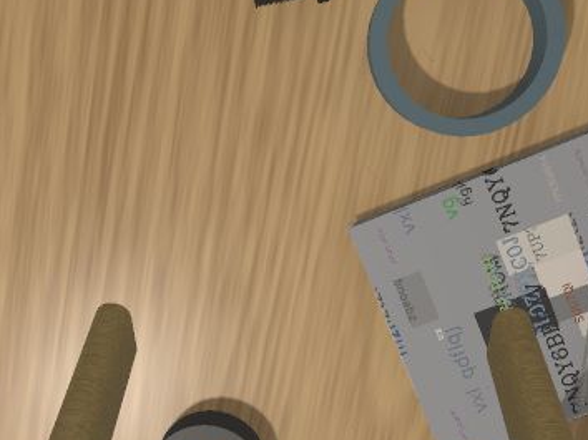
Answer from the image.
Q1. Find the distance between the book at pixel (548,269) and the camera.
A1. Around 38.0 centimetres.

Q2. If I'm looking through this camera, how far away is the point at (155,113)?
A2. Around 38.6 centimetres.

Q3. What distance separates the point at (577,236) from the camera?
A3. Around 37.7 centimetres.

Q4. Of the point at (123,389) and the point at (251,269), which is a longer way from the camera?
A4. The point at (251,269).

Q5. Work out how far the point at (19,118) is from the camera's viewpoint.
A5. Around 38.9 centimetres.

